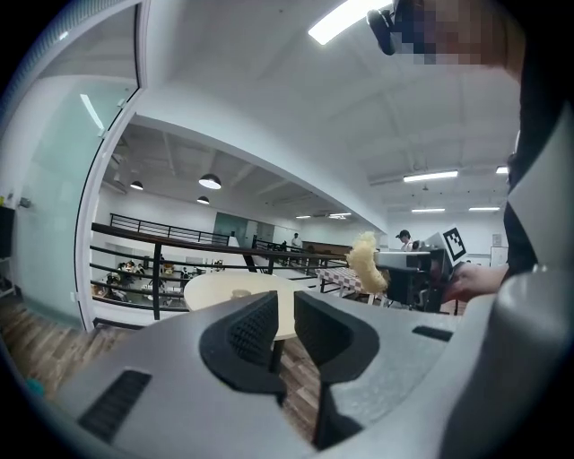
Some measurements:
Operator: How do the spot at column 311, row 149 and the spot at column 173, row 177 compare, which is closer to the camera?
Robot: The spot at column 311, row 149.
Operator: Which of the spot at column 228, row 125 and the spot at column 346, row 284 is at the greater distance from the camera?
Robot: The spot at column 346, row 284.
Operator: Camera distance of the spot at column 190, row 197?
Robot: Roughly 3.94 meters.
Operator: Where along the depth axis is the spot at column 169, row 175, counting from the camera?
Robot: Roughly 3.38 meters.
